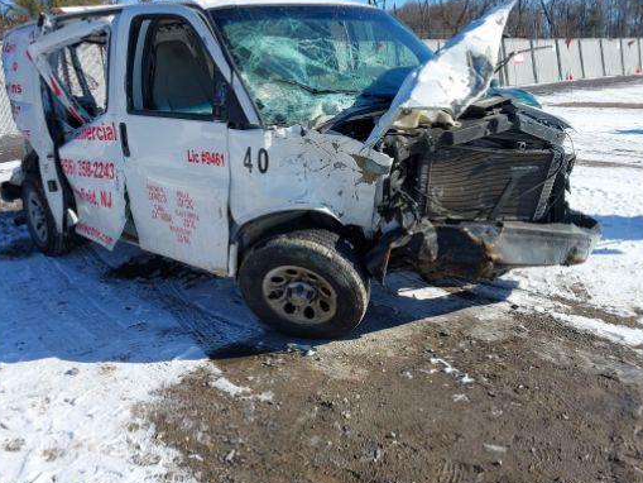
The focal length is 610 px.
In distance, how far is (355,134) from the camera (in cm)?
366

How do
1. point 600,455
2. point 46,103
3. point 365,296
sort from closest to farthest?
1. point 600,455
2. point 365,296
3. point 46,103

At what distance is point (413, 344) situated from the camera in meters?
3.95

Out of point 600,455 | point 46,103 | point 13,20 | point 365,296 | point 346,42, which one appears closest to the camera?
point 600,455

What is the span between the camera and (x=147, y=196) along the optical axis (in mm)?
4463

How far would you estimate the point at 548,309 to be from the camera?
4.40m

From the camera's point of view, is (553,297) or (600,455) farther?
(553,297)

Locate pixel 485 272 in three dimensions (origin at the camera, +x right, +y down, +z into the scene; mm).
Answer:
(1006, 189, 3697)

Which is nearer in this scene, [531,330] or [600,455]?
[600,455]

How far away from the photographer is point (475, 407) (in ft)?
10.7

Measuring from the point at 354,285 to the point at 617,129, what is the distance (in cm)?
1194

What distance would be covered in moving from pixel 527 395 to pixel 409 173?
4.73 feet

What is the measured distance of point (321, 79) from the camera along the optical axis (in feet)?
13.1

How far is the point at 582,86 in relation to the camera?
2796 cm

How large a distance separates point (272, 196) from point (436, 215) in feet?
3.38

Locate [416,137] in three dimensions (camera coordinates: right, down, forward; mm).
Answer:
(565, -621, 3598)

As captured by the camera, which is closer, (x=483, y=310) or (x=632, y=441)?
(x=632, y=441)

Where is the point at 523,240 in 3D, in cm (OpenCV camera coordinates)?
(127, 0, 376)

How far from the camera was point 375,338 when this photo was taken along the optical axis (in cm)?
406

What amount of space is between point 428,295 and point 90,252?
3369mm

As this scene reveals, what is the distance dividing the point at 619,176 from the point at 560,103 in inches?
515

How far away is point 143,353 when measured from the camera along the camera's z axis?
3.98 meters

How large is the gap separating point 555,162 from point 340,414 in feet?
7.06
